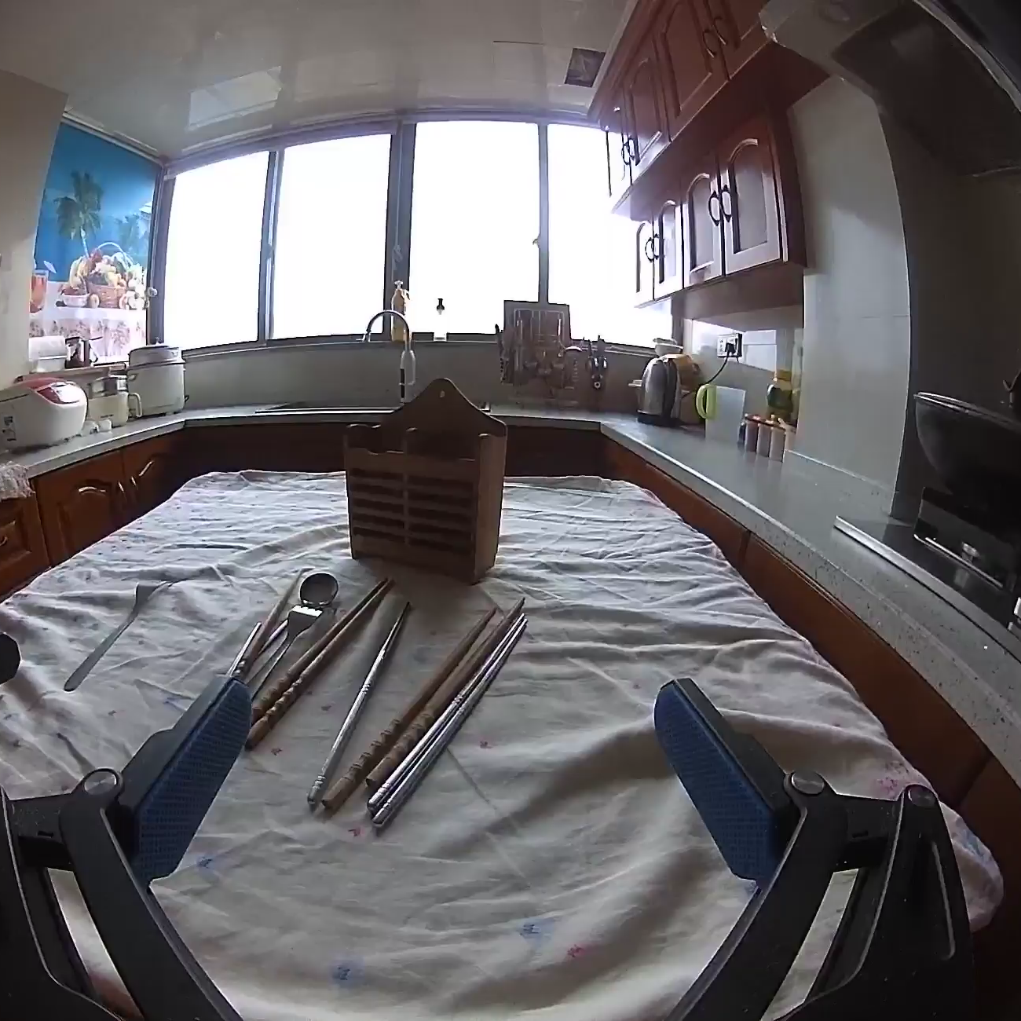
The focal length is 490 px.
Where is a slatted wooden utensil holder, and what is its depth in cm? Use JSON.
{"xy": [425, 477], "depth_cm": 44.2}
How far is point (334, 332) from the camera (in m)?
2.104
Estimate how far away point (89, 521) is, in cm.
107.6
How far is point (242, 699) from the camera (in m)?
0.092
